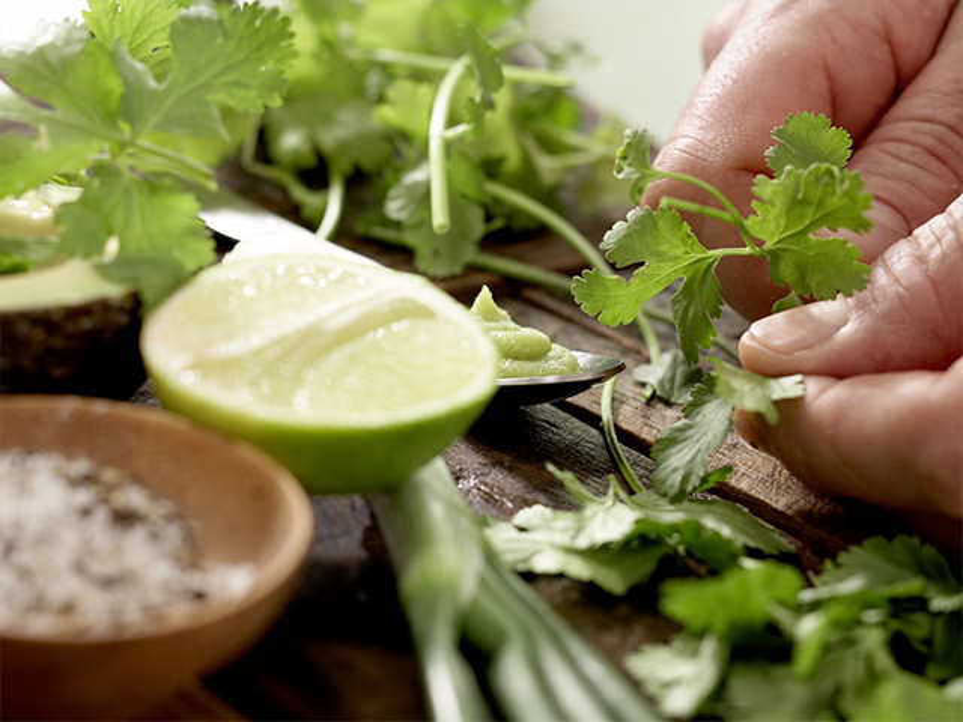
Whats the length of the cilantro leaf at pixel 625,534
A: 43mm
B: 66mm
A
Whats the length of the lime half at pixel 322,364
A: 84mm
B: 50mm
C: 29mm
B
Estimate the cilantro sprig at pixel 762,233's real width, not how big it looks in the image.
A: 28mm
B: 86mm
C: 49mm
C
